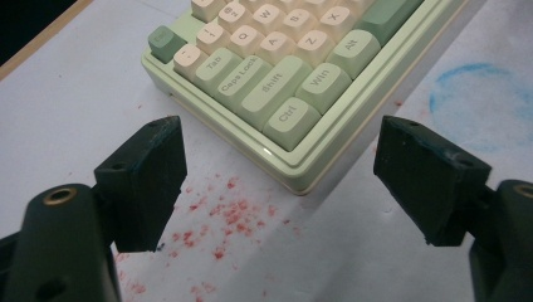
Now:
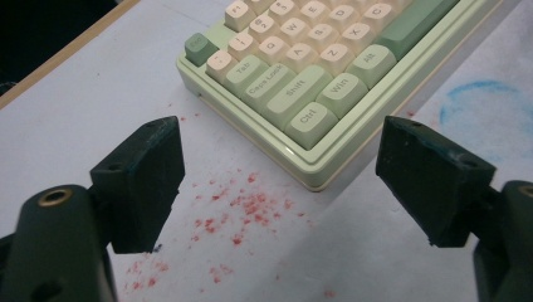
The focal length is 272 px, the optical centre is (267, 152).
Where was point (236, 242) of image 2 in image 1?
[218, 256]
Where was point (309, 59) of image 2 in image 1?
[286, 49]
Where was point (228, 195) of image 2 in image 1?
[206, 204]
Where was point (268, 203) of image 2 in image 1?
[250, 210]
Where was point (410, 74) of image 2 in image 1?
[396, 61]
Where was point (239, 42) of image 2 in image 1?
[208, 33]
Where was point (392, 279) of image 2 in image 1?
[388, 289]
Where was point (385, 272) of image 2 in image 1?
[380, 281]
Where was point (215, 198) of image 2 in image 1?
[193, 208]
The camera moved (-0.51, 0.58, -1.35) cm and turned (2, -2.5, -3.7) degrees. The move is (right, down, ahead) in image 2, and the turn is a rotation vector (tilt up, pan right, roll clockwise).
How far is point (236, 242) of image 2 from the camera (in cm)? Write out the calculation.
Match in image 1: (218, 256)
Lens distortion: small
Corrected for the turn = (218, 256) rotated by (-2, 2.5, 3.7) degrees = (223, 263)
Disparity in y = 263 − 242 = 21 px
Pixels from centre = 263 − 152 = 111 px
Depth = (focal length × move down − pixels from centre × move ahead) / disparity = (272 × 0.58 − 111 × (-1.35)) / 21 = (157.76 − (-149.85)) / 21 = 307.61 / 21 = 14.6 cm
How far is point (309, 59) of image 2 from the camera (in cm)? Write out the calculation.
Match in image 1: (286, 49)
Lens distortion: small
Corrected for the turn = (286, 49) rotated by (-2, 2.5, 3.7) degrees = (304, 61)
Disparity in x = 304 − 309 = -5 px, too small to triangulate
Depth ≈ 15.7 cm
